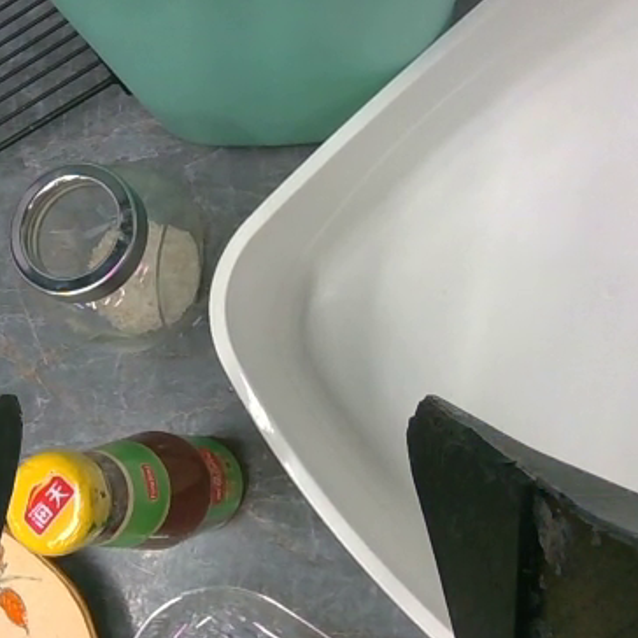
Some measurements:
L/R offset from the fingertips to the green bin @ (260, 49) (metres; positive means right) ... 0.022
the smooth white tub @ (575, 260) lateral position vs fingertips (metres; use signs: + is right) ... 0.196
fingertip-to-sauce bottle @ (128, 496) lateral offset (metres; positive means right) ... -0.030
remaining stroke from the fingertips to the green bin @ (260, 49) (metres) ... 0.204
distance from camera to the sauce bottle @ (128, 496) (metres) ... 0.244
